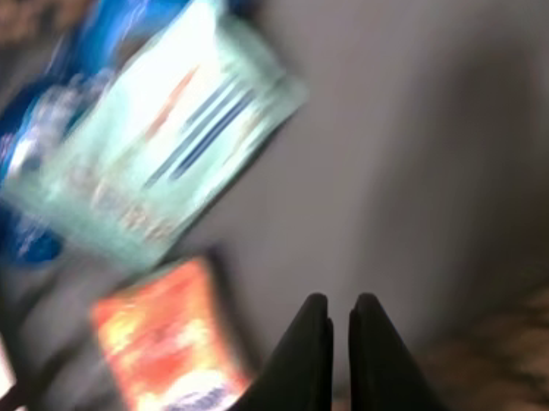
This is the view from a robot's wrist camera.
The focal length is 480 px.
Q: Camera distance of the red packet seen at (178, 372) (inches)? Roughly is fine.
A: About 9 inches
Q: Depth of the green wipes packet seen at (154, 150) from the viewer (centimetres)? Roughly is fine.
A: About 22 centimetres
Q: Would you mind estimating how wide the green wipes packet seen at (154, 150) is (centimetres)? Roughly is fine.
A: About 7 centimetres
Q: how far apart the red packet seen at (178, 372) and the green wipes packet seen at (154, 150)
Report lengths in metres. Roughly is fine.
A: About 0.11 metres
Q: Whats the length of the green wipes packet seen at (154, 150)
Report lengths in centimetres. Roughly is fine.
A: About 15 centimetres
